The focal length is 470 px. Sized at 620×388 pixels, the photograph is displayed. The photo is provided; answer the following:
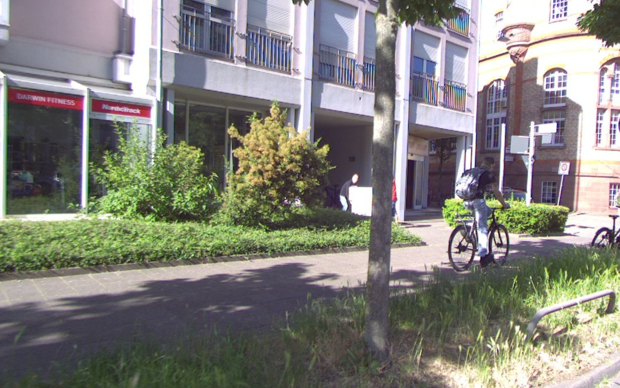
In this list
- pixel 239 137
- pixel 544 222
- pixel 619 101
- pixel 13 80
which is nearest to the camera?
pixel 239 137

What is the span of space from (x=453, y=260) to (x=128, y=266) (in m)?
4.66

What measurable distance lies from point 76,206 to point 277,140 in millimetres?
3569

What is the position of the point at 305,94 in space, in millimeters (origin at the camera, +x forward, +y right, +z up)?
(13223, -122, 2664)

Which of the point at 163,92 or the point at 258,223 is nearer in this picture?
the point at 258,223

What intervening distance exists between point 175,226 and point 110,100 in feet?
13.1

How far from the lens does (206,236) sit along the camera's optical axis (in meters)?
7.42

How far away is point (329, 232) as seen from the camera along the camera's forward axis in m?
8.78

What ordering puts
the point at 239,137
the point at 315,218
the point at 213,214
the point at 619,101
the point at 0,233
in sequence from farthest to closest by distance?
the point at 619,101, the point at 315,218, the point at 213,214, the point at 239,137, the point at 0,233

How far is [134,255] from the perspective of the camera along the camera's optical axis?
6402 millimetres

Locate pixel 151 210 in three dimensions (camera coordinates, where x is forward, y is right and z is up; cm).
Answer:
(858, -281, -28)

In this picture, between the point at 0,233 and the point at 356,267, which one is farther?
the point at 356,267

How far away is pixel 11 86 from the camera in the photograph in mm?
8940

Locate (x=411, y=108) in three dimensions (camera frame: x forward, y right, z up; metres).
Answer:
(15.94, 3.47, 2.83)

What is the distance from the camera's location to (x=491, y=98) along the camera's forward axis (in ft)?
114

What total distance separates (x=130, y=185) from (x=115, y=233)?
1.51m

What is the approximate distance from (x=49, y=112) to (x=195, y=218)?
11.1 m

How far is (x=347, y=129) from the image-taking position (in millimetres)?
17890

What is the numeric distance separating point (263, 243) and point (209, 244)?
3.00 ft

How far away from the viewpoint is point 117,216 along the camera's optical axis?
7.93m

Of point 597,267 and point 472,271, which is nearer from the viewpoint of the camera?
point 597,267

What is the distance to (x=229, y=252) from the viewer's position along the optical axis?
284 inches

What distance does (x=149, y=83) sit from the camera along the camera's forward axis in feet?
35.5
